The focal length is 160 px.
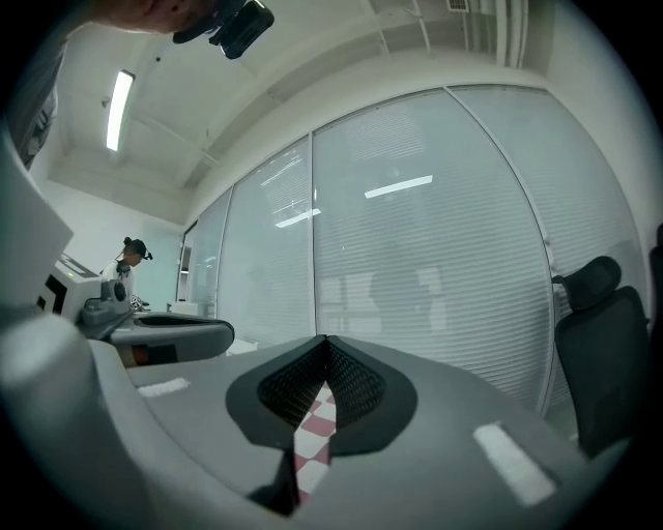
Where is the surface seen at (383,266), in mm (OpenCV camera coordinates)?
(215, 24, 619)

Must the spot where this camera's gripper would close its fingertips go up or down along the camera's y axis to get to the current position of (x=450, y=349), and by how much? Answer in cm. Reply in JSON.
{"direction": "down", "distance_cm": 26.9}

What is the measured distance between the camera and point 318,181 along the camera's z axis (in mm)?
878

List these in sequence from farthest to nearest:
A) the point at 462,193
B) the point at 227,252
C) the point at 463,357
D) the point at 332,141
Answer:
the point at 227,252 > the point at 332,141 > the point at 462,193 > the point at 463,357

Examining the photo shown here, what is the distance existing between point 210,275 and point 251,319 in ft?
2.737

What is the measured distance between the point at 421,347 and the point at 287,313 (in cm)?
65.8

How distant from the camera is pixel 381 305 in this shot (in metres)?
0.595

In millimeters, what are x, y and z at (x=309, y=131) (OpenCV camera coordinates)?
(-174, -1019, 1022)

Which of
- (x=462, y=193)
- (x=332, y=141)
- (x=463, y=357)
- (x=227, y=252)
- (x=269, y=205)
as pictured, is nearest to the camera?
(x=463, y=357)

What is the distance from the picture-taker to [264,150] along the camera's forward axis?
1.296 meters

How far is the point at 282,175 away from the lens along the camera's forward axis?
1.069m

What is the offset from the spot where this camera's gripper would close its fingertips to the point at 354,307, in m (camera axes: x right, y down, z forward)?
(0.107, 0.149, 0.539)

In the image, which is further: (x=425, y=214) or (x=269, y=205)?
(x=269, y=205)

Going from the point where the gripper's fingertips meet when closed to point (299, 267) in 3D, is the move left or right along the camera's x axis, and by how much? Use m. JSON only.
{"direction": "left", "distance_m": 0.161}

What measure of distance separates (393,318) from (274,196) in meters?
1.084

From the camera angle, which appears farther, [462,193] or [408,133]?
[408,133]

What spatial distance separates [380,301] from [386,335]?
0.139 m

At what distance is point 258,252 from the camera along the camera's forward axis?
1020mm

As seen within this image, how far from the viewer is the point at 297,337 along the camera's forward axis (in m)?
0.748

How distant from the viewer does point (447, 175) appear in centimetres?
54.0

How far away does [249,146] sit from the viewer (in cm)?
153.2

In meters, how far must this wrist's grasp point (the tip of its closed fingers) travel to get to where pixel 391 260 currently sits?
0.563

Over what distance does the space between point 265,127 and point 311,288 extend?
6.515 feet

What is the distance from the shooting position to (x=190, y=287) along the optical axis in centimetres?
167.7

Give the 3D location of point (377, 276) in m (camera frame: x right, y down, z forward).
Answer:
(0.190, 0.066, 0.624)

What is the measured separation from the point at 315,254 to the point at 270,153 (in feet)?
3.677

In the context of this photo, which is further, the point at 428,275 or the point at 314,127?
the point at 314,127
